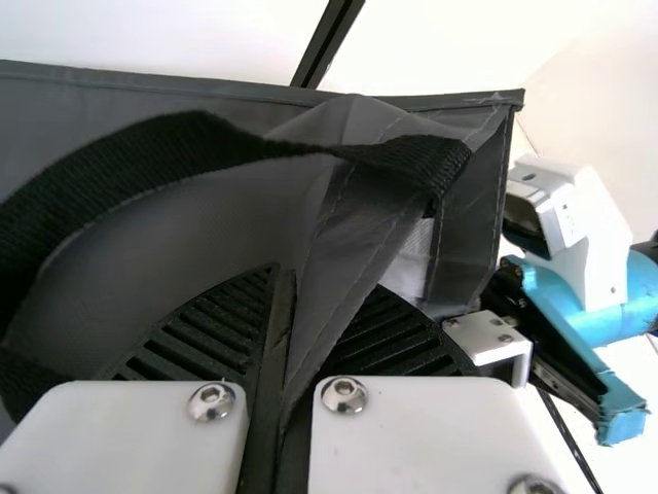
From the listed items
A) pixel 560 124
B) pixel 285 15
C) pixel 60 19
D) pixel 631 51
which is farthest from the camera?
pixel 560 124

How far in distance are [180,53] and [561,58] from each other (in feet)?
2.159

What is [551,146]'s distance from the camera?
739mm

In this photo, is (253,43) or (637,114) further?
(637,114)

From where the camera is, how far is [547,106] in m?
0.732

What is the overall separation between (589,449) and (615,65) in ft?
1.904

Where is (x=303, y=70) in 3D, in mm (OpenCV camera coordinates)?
(-29, -194, 455)

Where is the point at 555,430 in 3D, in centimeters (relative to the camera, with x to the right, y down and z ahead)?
(29.5, 24.7, 51.7)

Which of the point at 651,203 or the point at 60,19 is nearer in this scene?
the point at 60,19

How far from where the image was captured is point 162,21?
12.63 inches

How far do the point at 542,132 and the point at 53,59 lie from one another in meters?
0.758

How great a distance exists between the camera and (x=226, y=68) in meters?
0.400

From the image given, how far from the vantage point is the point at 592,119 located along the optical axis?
26.62 inches

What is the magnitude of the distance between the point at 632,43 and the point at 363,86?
443 mm

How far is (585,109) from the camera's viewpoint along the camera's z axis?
68.2 centimetres

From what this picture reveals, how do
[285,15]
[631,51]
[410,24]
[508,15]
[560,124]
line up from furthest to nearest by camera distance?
1. [560,124]
2. [631,51]
3. [508,15]
4. [410,24]
5. [285,15]

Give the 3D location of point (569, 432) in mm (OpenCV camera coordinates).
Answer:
(317, 253, 525)

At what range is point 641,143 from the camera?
2.068ft

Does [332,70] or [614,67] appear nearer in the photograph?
[332,70]

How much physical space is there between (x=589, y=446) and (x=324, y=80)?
589mm

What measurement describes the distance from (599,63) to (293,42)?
21.61 inches

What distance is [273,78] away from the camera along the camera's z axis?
0.446m

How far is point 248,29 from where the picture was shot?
0.366m
